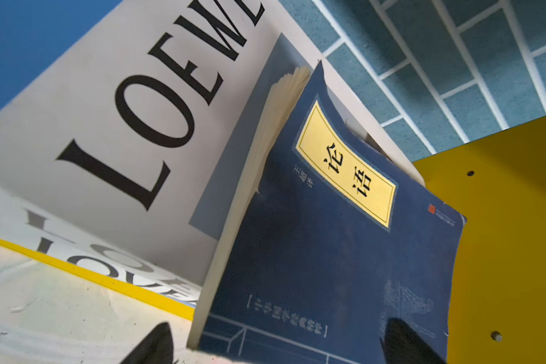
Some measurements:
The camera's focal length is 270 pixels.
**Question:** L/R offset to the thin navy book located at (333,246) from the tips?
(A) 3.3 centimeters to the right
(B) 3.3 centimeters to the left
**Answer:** (A)

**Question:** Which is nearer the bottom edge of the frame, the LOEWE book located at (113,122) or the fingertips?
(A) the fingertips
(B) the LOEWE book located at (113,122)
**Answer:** (A)

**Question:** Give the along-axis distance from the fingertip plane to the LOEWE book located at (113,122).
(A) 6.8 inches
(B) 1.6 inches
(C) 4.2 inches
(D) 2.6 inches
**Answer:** (B)

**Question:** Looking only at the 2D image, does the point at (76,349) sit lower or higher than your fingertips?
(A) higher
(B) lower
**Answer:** (B)

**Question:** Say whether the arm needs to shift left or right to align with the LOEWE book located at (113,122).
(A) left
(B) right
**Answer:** (A)

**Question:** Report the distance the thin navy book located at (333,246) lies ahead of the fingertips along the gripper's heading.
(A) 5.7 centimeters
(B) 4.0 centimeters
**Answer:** (A)

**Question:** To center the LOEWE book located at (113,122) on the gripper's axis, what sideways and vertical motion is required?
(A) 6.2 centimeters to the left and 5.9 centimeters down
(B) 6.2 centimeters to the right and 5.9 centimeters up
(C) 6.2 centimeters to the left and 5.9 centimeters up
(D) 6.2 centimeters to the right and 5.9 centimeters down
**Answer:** (C)

